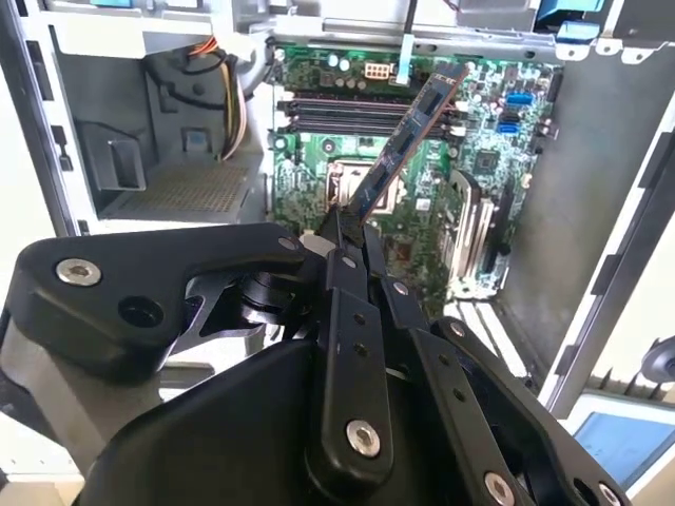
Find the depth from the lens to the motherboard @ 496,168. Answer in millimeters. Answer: 389 millimeters
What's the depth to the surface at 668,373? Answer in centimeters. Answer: 54.6 centimeters
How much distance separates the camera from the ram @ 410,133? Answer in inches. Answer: 5.9 inches
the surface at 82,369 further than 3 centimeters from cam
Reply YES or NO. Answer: YES
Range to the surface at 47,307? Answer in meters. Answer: 0.062 meters
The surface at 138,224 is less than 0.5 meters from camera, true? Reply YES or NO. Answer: YES
